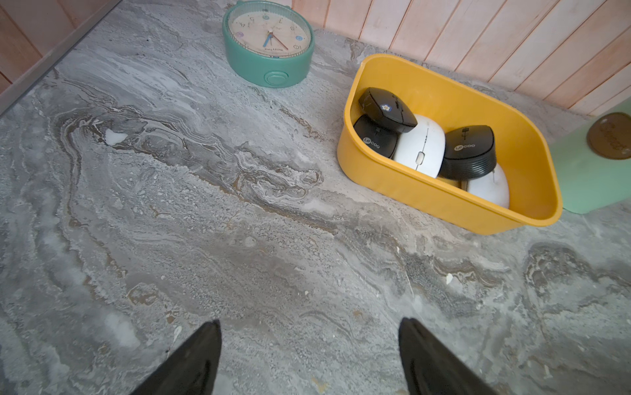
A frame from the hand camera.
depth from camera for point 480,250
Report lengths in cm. 25.8 cm
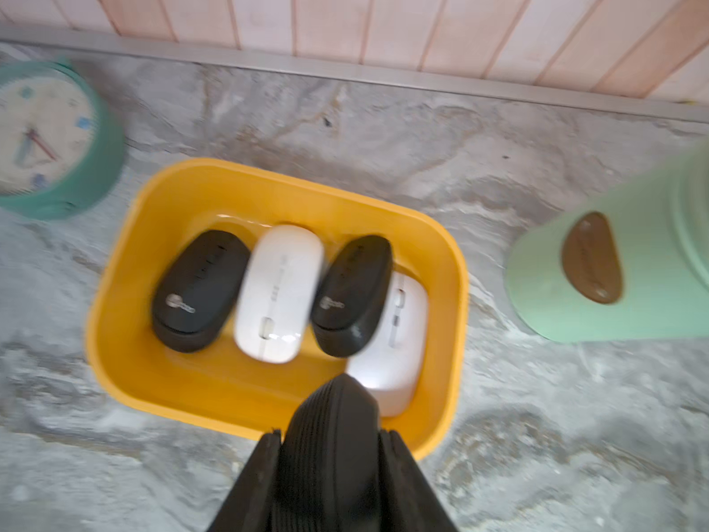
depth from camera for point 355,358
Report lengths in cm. 22.8 cm
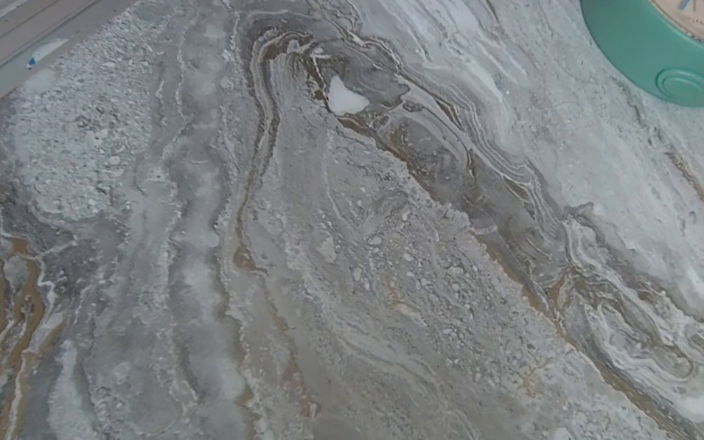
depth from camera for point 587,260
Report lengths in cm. 22.5 cm
